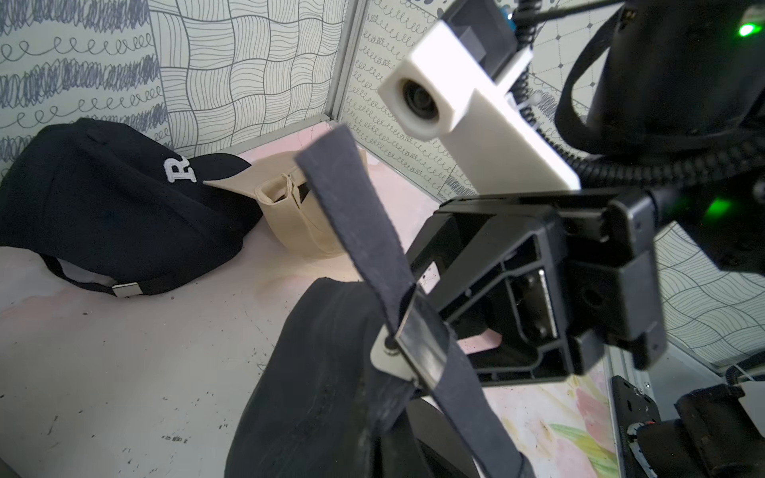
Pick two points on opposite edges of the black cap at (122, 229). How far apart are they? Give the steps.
Real size ≈ 16.5 cm
Endpoints: (105, 292), (148, 137)
Apparent size = sqrt((148 - 105)^2 + (292 - 137)^2) = 161 px
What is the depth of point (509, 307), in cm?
10.9
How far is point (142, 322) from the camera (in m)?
0.265
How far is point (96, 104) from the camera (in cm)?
29.7
